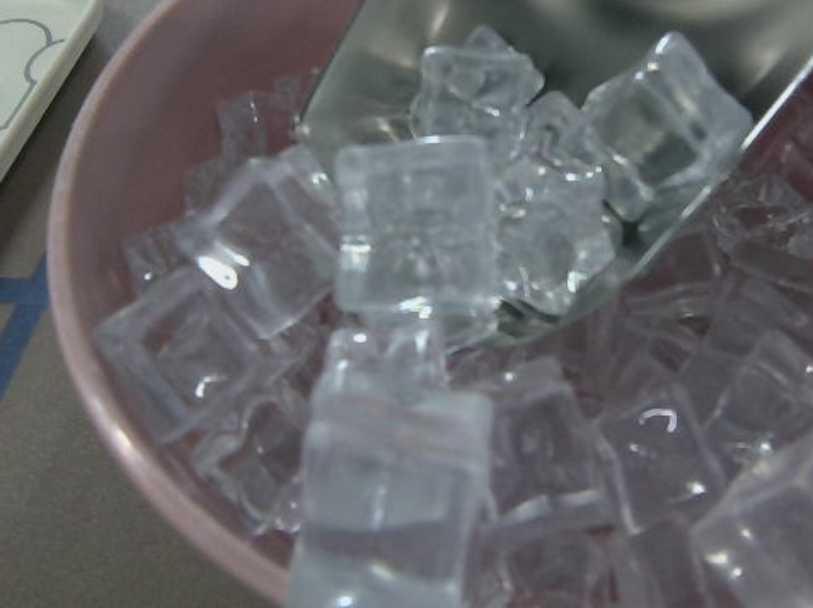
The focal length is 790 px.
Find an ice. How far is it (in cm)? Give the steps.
Position in the image: (663, 130)
Edge pixels: (612, 78), (703, 188)
Size in pixels = sqrt((703 - 612)^2 + (188 - 78)^2) = 143 px
True size: about 3.0 cm
Depth = focal length * true size / size in pixels = 790 * 3.0 / 143 = 16.6 cm
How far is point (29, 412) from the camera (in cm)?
22.3
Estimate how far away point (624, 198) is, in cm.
15.7
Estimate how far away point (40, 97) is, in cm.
29.5
